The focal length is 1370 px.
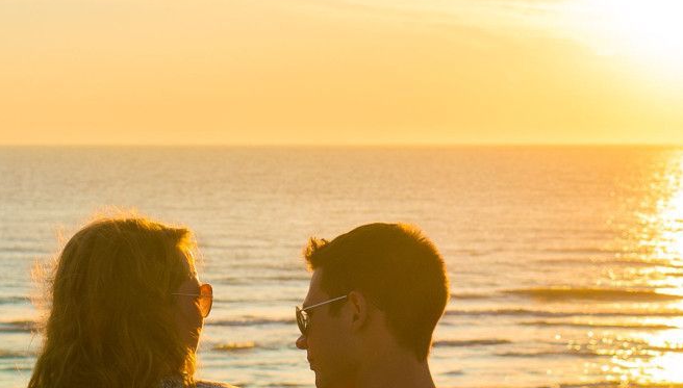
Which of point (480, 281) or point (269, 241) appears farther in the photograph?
point (269, 241)

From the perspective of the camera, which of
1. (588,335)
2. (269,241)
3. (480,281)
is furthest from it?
(269,241)

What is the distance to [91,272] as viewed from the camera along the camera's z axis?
2.64 metres

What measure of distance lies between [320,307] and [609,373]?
2627 centimetres

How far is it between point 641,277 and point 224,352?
25.7 meters

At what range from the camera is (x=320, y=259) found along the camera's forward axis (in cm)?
284

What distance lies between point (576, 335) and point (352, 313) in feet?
106

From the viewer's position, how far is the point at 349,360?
2.76 metres

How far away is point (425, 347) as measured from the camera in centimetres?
277

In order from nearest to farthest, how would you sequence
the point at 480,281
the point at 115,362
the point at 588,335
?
the point at 115,362 < the point at 588,335 < the point at 480,281

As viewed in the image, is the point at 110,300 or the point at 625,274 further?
the point at 625,274

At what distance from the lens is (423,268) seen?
2.77 m

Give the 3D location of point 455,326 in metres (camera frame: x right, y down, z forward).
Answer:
(3.01, 3.50, 36.01)

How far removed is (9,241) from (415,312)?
2727 inches

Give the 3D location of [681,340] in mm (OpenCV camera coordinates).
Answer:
(8492, 3671, 34015)

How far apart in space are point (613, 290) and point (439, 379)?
67.7 ft

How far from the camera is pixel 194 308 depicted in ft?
9.05

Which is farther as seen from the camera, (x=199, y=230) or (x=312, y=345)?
(x=199, y=230)

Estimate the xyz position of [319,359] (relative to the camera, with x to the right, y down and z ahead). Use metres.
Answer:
(-0.05, 0.34, 2.83)

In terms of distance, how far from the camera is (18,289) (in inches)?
1825

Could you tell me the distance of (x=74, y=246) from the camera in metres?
2.69

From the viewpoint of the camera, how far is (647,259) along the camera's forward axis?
59.8 meters

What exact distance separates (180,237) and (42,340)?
35 cm
